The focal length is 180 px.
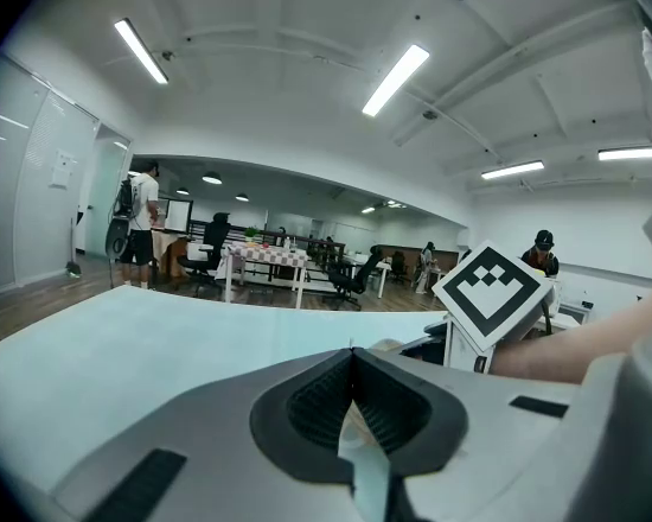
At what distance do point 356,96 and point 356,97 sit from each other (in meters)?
0.026

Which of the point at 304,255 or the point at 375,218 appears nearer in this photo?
the point at 304,255

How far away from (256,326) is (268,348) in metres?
0.081

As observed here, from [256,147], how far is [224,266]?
217.2 cm

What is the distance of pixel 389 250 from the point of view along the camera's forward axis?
512.2cm

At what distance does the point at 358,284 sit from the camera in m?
2.625

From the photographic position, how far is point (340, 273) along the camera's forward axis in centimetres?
307.3

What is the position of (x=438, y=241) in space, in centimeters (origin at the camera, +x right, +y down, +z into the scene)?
(337.0, -61.0, 476.0)

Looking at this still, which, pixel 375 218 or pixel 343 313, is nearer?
pixel 343 313

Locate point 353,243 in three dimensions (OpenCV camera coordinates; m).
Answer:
(0.779, -0.488, 4.960)

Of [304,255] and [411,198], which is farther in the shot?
[411,198]

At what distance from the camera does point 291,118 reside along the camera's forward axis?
2761 mm

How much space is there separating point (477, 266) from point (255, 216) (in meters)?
5.418

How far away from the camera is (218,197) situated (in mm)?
4681

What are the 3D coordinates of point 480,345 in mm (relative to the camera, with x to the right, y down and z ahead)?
(97, 55, 82)

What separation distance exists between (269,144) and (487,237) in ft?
17.369

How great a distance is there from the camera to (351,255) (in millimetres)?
3696

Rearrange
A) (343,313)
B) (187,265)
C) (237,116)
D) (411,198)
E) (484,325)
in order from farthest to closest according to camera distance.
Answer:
(411,198)
(237,116)
(187,265)
(343,313)
(484,325)

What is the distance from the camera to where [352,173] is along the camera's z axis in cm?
315.1

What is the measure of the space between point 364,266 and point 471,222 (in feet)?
12.024

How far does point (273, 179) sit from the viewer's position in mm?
4646

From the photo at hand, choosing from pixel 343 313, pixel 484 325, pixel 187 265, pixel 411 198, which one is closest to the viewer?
pixel 484 325

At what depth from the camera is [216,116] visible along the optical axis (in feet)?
8.242
